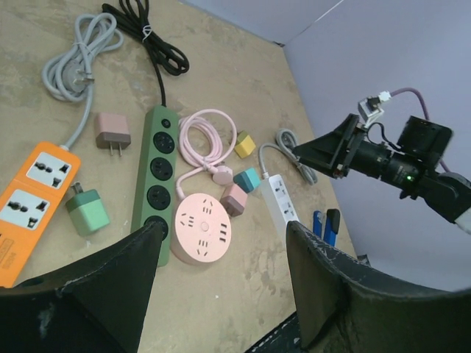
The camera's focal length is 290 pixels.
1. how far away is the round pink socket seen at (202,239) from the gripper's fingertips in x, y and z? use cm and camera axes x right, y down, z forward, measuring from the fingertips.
(-4.8, 6.6, 28.3)
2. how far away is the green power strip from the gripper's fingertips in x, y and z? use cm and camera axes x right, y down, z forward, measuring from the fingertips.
(-10.9, 0.0, 25.0)
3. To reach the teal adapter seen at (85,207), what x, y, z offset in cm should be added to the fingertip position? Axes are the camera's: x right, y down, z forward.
(-16.4, 0.7, 17.0)
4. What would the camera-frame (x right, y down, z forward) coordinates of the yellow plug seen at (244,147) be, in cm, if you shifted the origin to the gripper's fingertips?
(1.9, -8.9, 43.4)
